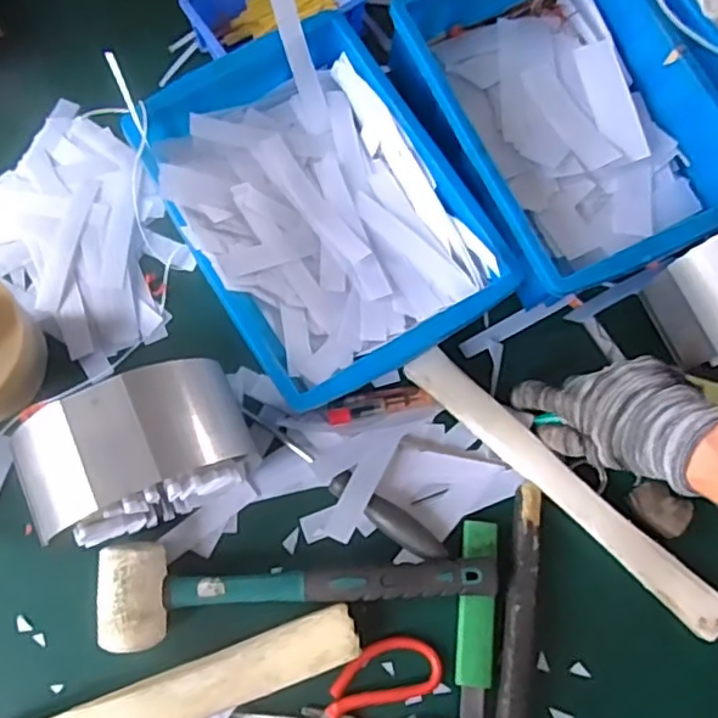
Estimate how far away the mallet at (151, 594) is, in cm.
49.7
